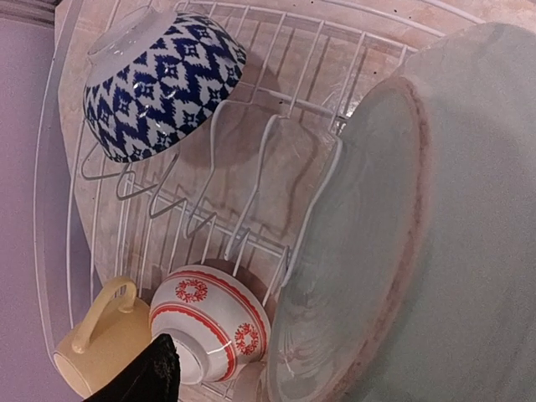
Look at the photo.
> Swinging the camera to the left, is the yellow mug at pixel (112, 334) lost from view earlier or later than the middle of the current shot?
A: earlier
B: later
B
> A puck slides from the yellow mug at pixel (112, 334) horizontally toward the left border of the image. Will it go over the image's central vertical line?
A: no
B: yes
A
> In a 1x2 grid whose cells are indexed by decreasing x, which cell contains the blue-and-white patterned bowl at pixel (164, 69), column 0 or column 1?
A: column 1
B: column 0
A
